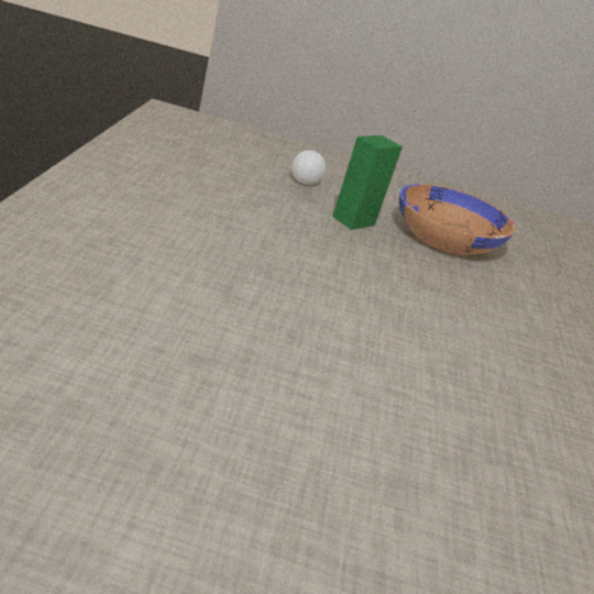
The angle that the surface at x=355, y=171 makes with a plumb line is 0 deg.
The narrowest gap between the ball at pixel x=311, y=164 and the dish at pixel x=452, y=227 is 94 mm.
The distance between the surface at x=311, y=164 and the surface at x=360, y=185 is 98 mm.
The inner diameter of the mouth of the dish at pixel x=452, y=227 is 123 mm.
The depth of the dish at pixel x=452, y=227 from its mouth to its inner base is 31 mm.
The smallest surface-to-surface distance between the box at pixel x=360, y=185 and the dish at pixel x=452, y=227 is 20 mm.
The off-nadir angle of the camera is 60 deg.
